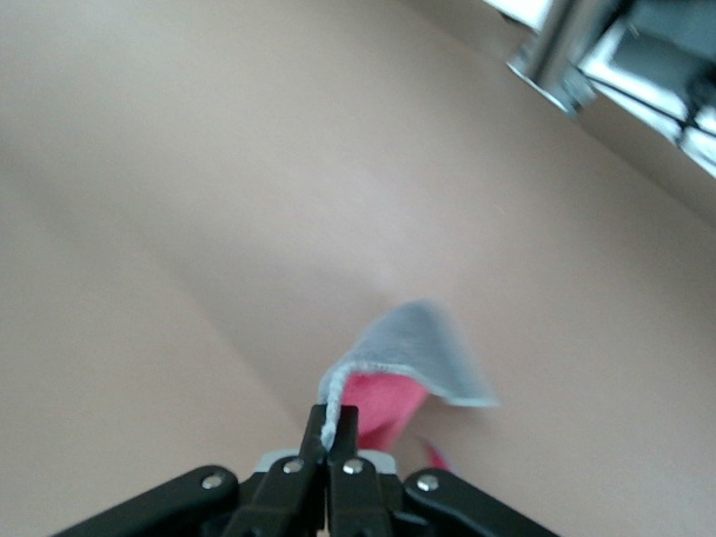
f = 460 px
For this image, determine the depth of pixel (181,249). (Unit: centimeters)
48.3 cm.
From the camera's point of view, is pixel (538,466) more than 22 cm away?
Yes.
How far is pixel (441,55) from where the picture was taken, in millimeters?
486 mm.
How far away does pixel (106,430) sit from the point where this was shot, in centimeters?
45.9 cm.
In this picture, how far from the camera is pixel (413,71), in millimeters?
487 mm.
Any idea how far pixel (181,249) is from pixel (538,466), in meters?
0.408 m.
